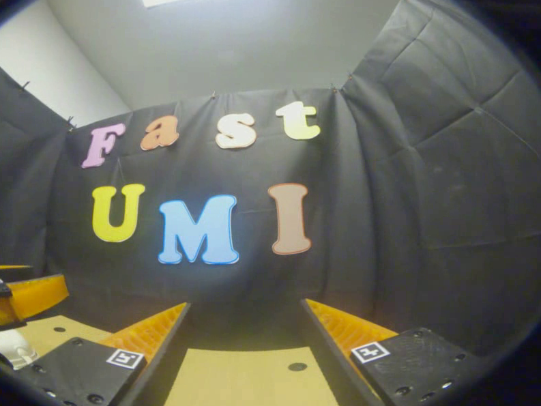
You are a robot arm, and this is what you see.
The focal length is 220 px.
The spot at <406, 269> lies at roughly 61.1 cm from the camera.
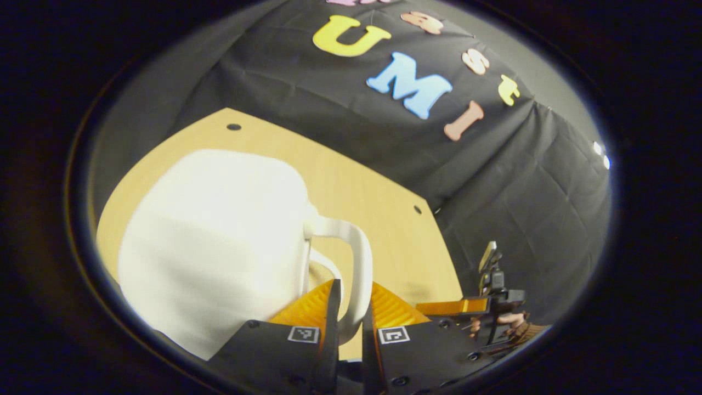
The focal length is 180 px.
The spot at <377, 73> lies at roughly 67.4 cm from the camera.
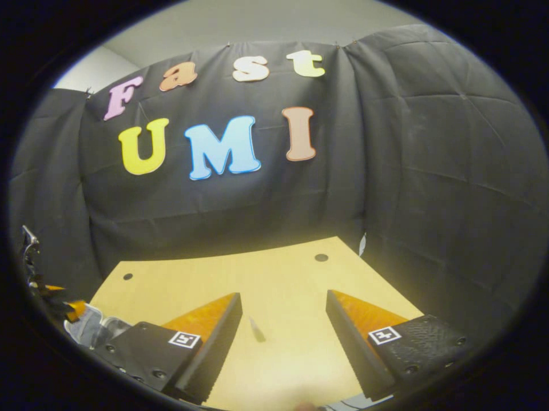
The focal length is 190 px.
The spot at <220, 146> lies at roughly 75.3 cm from the camera.
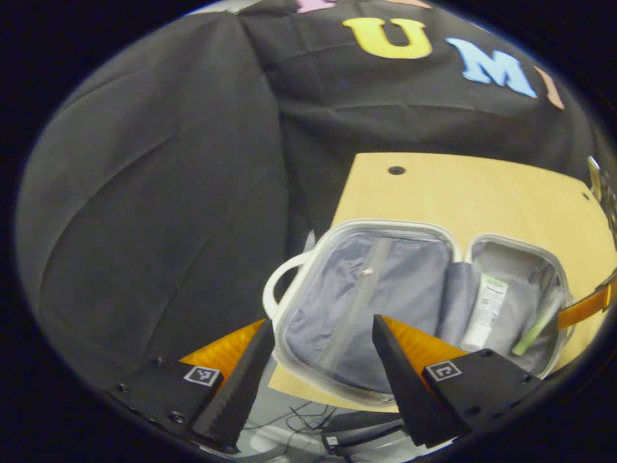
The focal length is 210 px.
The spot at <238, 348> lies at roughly 9.7 cm from the camera.
